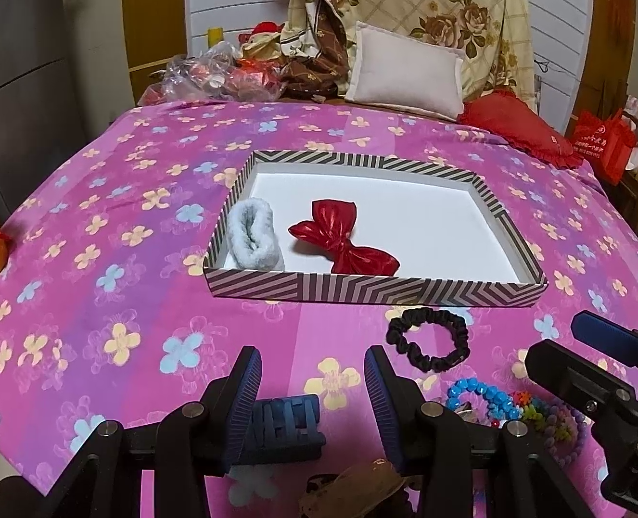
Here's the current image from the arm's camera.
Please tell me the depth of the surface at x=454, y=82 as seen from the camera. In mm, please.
approximately 834mm
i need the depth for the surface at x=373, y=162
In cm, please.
approximately 39.2cm
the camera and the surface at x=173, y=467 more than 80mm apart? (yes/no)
no
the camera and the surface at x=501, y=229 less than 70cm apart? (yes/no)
yes
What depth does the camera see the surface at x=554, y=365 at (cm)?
approximately 8.4cm
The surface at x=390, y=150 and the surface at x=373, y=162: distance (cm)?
approximately 11.7cm
